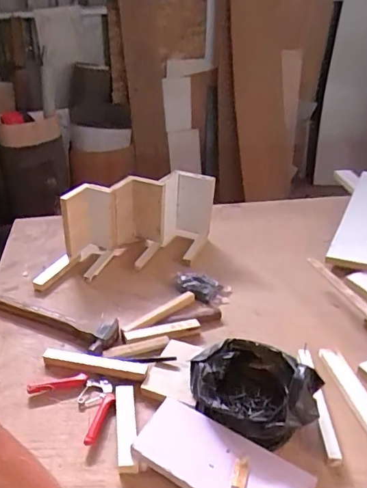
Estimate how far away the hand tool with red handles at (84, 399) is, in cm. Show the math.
Endpoints: (27, 385), (93, 445)
True size ≈ 14.2 cm
Size in the image = √((93 − 27)² + (445 − 385)²) = 89 px
Focal length ≈ 440 px
Depth = focal length × true size / size in the image = 440 × 14.2 / 89 = 70.2 cm
